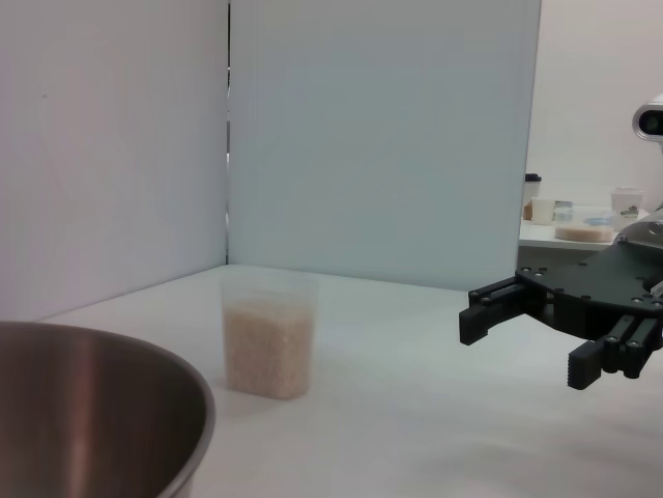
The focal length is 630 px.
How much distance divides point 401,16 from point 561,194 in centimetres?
145.4

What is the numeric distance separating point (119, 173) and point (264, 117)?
24.0cm

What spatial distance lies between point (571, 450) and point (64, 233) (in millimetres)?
483

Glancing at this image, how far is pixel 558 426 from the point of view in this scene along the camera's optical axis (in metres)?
0.41

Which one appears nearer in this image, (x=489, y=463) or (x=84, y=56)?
(x=489, y=463)

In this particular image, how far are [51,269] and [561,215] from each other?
4.799 ft

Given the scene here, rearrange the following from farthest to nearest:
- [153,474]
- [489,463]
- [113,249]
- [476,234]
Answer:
[476,234] > [113,249] > [489,463] > [153,474]

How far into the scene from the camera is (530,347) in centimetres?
56.8

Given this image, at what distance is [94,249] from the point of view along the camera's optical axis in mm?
654

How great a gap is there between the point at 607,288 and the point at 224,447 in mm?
229

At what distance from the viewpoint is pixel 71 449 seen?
1.061 feet

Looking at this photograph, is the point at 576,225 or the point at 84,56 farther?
the point at 576,225

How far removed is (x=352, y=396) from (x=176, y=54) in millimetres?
491

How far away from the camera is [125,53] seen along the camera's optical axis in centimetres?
66.5

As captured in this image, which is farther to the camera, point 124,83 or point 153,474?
point 124,83

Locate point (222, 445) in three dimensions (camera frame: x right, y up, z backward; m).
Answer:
(-0.059, -0.111, -0.364)

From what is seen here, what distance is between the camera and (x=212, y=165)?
0.84 meters

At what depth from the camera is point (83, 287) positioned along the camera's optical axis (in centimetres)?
64.7

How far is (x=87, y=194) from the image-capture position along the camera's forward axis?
0.64m

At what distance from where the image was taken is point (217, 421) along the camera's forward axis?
0.40m

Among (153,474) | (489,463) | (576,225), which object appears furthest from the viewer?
(576,225)

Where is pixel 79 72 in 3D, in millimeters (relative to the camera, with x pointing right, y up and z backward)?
(-234, 171, -608)

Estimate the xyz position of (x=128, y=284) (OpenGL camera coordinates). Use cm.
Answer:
(-21.9, -3.7, -71.0)
